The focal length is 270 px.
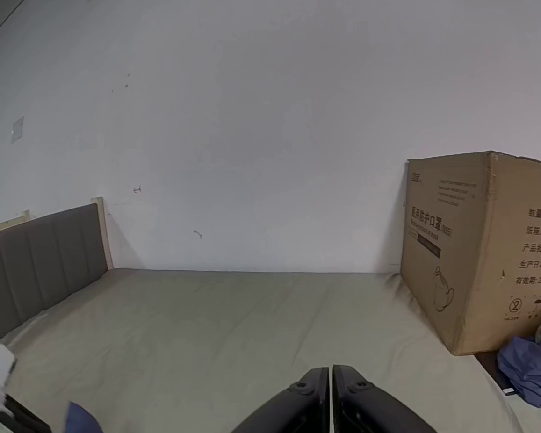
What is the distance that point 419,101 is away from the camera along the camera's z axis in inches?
37.22

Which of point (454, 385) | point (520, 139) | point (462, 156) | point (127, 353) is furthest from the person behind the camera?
point (520, 139)

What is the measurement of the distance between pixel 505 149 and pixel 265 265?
125.5 centimetres

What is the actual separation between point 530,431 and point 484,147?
3.700 feet

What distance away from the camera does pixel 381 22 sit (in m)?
0.920

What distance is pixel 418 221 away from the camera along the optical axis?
2.787 ft

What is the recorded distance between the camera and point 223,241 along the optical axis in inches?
47.75

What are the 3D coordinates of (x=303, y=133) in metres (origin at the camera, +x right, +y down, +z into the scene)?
(0.125, -0.347, 1.071)

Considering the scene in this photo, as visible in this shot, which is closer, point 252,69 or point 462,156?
point 462,156

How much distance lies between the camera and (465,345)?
0.468 meters

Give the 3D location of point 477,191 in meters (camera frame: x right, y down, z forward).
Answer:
(0.438, -0.071, 0.452)

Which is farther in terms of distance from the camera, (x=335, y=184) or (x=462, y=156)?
(x=335, y=184)

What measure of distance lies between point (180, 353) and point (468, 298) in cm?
71.9

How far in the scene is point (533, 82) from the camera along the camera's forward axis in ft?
2.509

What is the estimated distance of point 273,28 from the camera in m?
1.025

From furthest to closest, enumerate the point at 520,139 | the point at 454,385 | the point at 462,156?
the point at 520,139 → the point at 462,156 → the point at 454,385

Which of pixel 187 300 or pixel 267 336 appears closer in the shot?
pixel 267 336

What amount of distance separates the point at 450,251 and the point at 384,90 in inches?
29.18

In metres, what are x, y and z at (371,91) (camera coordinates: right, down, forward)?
(0.386, -0.533, 0.985)

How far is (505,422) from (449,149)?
41.00 inches

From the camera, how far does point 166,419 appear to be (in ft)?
1.289

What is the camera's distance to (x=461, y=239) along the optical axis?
1.706 feet

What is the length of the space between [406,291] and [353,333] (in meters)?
0.369
